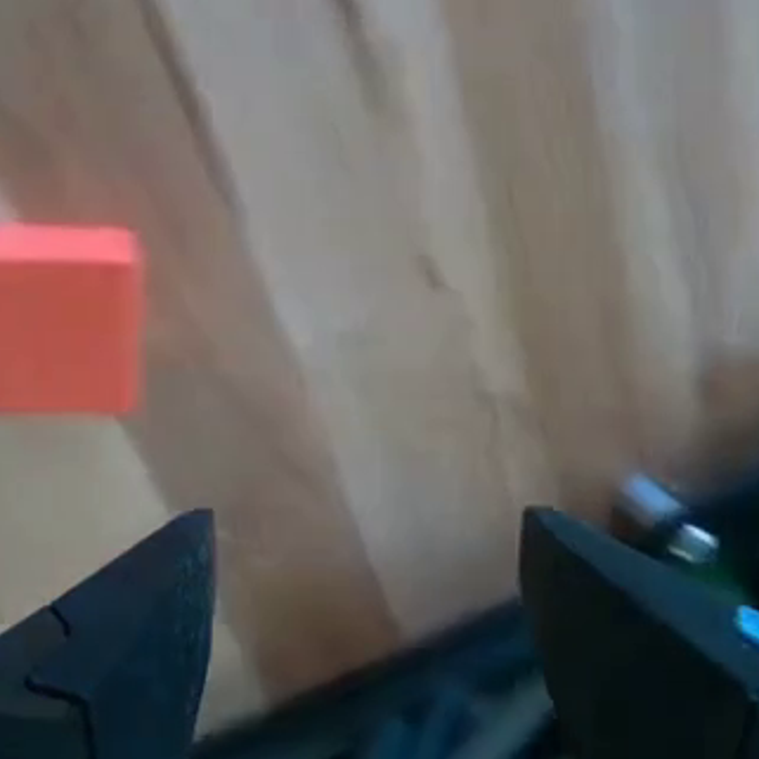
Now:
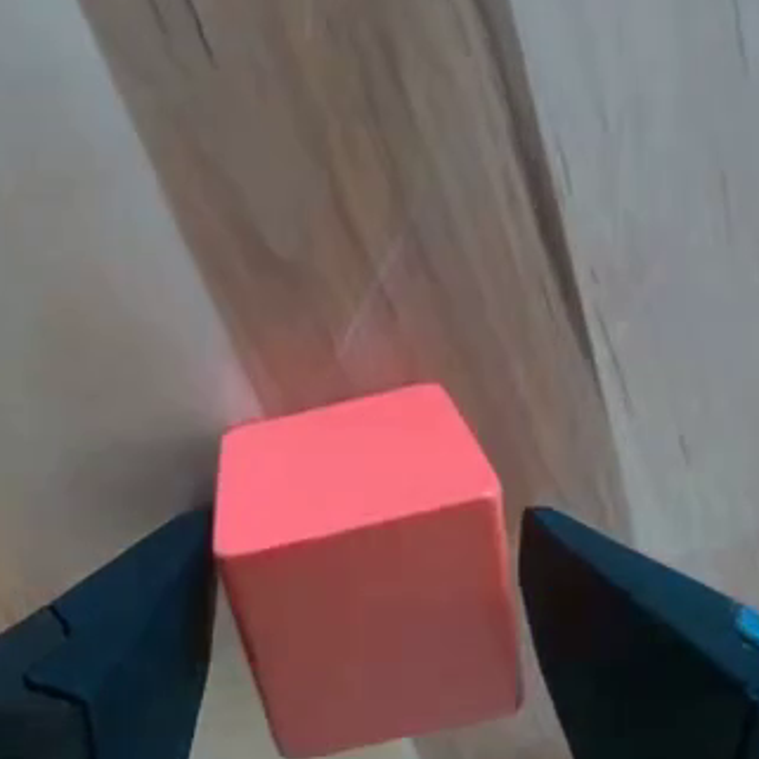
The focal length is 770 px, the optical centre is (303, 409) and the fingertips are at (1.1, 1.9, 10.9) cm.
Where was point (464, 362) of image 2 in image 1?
[150, 201]
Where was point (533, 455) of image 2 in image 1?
[198, 254]
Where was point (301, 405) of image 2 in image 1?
[34, 219]
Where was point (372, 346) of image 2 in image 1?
[90, 188]
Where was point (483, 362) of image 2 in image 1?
[162, 201]
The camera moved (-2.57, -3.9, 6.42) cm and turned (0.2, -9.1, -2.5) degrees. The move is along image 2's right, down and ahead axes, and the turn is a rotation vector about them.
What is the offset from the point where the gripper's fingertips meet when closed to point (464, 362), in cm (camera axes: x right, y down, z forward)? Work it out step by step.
In image 1: (150, 201)
Lens distortion: small
With the camera's turn undone = (150, 201) rotated by (-0.2, 9.1, 2.5) degrees = (283, 204)
Parallax in x = 283 - 464 = -181 px
Pixels from centre = 283 - 303 = -20 px
Depth = (focal length * move right - pixels from centre * move ahead) / parallax = (770 * (-2.57) - (-20) * 6.42) / (-181) = (-1978.9 - (-128.4)) / (-181) = -1850.5 / (-181) = 10.2 cm
Right of the camera = (x - centre x) * depth / focal length = (464 - 303) * 10.2 / 770 = 2.1 cm
Down from the camera = (y - centre y) * depth / focal length = (362 - 409) * 10.2 / 770 = -0.6 cm
Offset = (right, down, depth) - fingertips = (2.1, -0.6, 10.2) - (1.1, 1.9, 10.9) = (1.0, -2.5, -0.7) cm
Between the fingers? no
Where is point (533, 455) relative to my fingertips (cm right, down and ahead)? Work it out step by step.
In image 1: (198, 254)
Lens distortion: small
With the camera's turn undone = (198, 254) rotated by (-0.2, 9.1, 2.5) degrees = (328, 256)
Parallax in x = 328 - 533 = -205 px
Pixels from centre = 328 - 303 = 25 px
Depth = (focal length * move right - pixels from centre * move ahead) / parallax = (770 * (-2.57) - 25 * 6.42) / (-205) = (-1978.9 - 160.5) / (-205) = -2139.4 / (-205) = 10.4 cm
Right of the camera = (x - centre x) * depth / focal length = (533 - 303) * 10.4 / 770 = 3.1 cm
Down from the camera = (y - centre y) * depth / focal length = (455 - 409) * 10.4 / 770 = 0.6 cm
Offset = (right, down, depth) - fingertips = (3.1, 0.6, 10.4) - (1.1, 1.9, 10.9) = (2.0, -1.3, -0.5) cm
Between the fingers? maybe
